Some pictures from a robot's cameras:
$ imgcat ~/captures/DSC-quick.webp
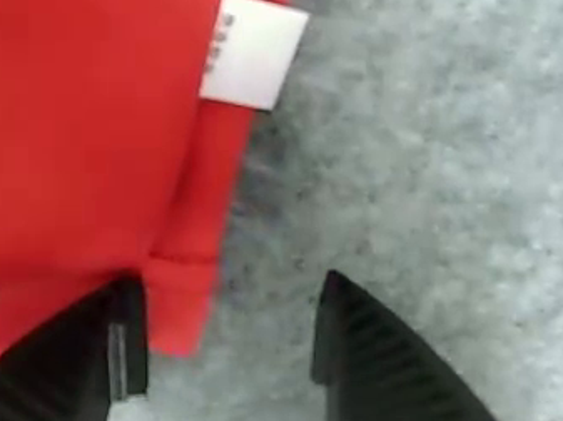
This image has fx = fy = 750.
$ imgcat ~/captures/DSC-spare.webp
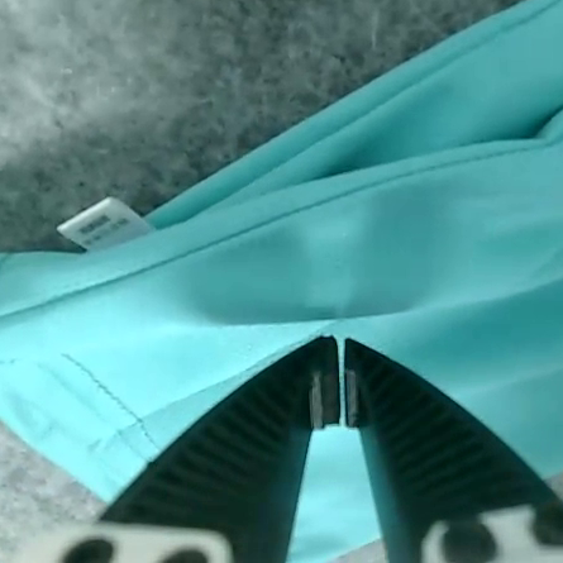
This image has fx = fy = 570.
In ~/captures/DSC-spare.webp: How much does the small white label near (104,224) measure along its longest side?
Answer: Approximately 17 mm
